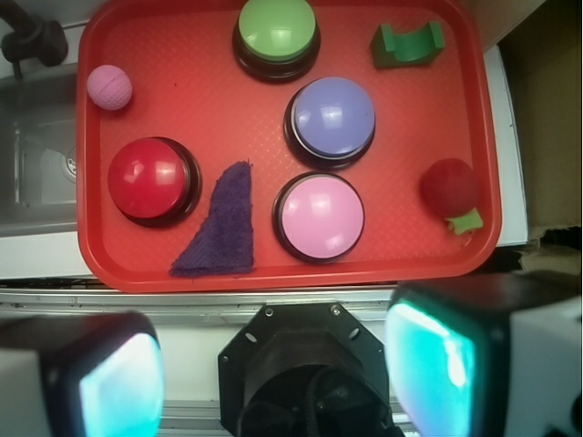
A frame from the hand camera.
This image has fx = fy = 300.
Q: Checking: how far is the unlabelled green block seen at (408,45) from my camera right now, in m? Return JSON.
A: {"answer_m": 0.297}
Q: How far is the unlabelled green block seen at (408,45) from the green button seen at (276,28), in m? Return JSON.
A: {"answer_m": 0.137}
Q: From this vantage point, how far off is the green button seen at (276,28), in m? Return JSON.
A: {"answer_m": 0.284}
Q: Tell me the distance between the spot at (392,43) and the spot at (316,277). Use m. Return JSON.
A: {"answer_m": 0.245}
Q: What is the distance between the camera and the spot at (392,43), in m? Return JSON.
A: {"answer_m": 0.289}
